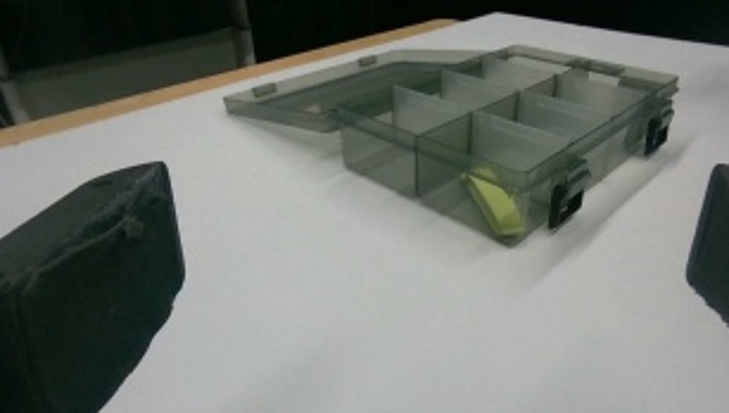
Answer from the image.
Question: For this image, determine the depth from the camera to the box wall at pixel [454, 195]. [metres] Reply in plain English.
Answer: That's 0.261 m.

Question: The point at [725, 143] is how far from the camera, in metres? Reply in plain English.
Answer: Roughly 0.337 m from the viewpoint.

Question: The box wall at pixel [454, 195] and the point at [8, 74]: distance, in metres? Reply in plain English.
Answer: Estimated: 1.632 m.

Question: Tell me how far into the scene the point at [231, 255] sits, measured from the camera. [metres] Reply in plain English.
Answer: Roughly 0.254 m from the viewpoint.

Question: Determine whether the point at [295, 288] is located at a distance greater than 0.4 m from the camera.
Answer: Nope

